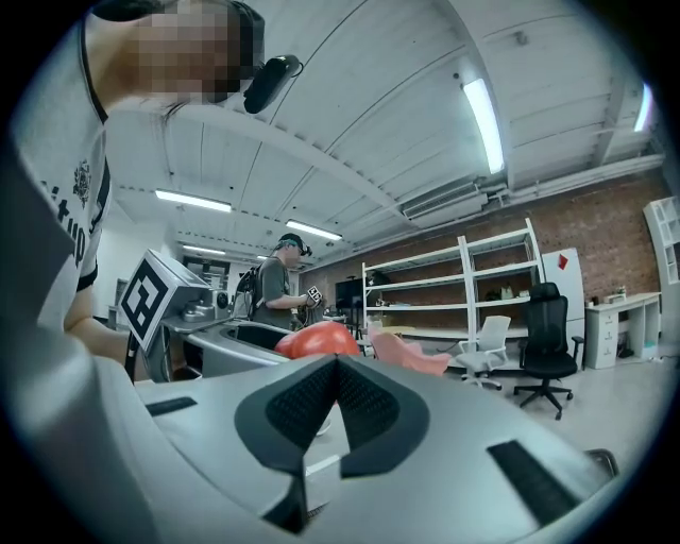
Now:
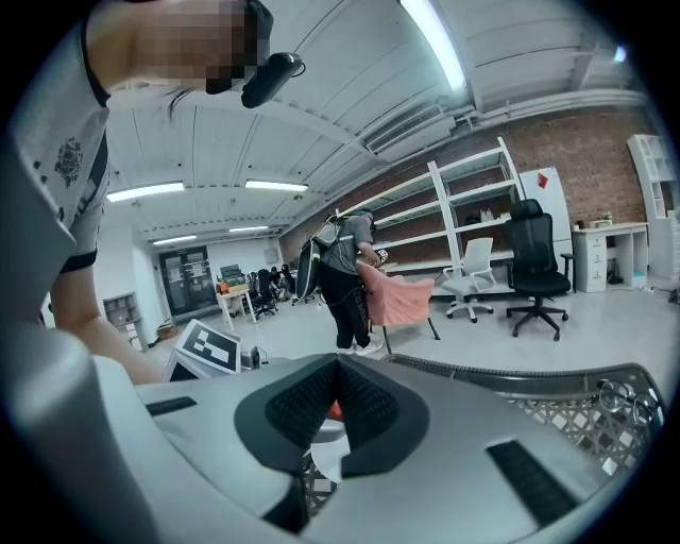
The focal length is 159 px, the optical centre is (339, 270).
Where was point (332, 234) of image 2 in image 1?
moved
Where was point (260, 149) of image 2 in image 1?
[308, 195]
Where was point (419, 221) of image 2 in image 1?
[441, 289]
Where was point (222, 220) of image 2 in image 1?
[253, 245]
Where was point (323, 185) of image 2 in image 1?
[354, 237]
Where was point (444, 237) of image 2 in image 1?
[464, 310]
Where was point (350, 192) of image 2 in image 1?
[378, 248]
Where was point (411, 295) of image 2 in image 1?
[427, 367]
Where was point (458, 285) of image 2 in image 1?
[471, 360]
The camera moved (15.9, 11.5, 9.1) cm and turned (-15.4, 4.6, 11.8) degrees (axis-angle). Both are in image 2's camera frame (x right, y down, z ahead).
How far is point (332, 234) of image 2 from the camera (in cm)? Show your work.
Same point in image 1: it moved, so can't triangulate
Depth ≈ 112.0 cm
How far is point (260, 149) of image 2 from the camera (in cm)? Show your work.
Same point in image 1: (308, 195)
Lens distortion: too large to triangulate
Depth ≈ 173.7 cm
